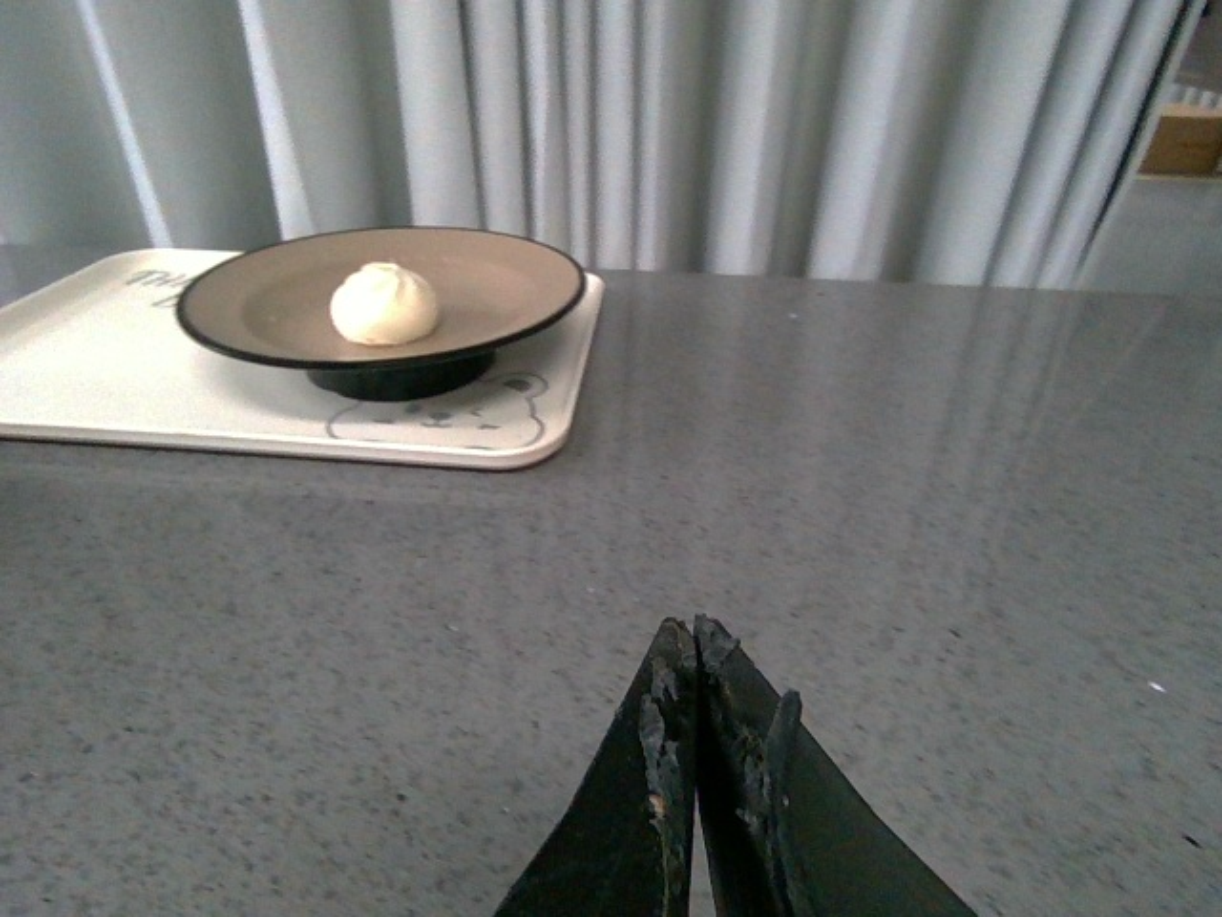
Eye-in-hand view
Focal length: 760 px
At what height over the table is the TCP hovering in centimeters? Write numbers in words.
thirteen centimetres
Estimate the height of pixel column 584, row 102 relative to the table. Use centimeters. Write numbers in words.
thirteen centimetres
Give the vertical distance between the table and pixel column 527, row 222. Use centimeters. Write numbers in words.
four centimetres
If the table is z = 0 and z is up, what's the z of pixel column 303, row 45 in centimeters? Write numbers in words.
seventeen centimetres
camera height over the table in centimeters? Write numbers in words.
twenty centimetres
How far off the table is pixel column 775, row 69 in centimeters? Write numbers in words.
sixteen centimetres
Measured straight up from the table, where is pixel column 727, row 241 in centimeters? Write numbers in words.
three centimetres
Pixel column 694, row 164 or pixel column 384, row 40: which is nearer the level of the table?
pixel column 694, row 164
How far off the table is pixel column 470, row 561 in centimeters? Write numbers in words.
zero centimetres
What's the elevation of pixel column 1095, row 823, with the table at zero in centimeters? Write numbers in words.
zero centimetres
